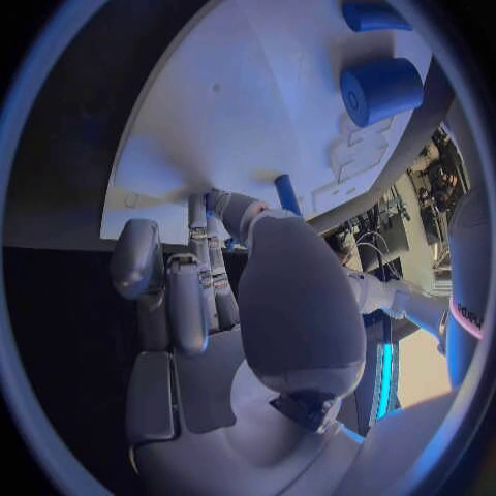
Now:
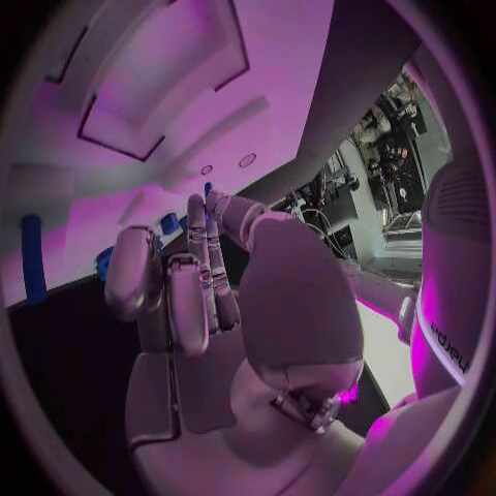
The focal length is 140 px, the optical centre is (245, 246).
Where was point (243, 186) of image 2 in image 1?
[335, 207]
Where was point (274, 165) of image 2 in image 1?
[356, 195]
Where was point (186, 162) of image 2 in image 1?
[331, 187]
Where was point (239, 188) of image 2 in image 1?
[333, 208]
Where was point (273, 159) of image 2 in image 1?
[357, 191]
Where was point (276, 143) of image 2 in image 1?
[363, 182]
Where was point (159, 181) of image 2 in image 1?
[316, 193]
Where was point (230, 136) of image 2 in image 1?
[351, 179]
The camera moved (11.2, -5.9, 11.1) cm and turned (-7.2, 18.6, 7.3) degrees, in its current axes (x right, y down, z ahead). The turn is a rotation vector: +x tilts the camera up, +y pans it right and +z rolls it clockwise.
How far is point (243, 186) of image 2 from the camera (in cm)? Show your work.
Match in image 1: (335, 207)
Lens distortion: too large to triangulate
Depth ≈ 23.7 cm
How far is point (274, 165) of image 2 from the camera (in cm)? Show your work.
Match in image 1: (356, 195)
Lens distortion: too large to triangulate
Depth ≈ 22.1 cm
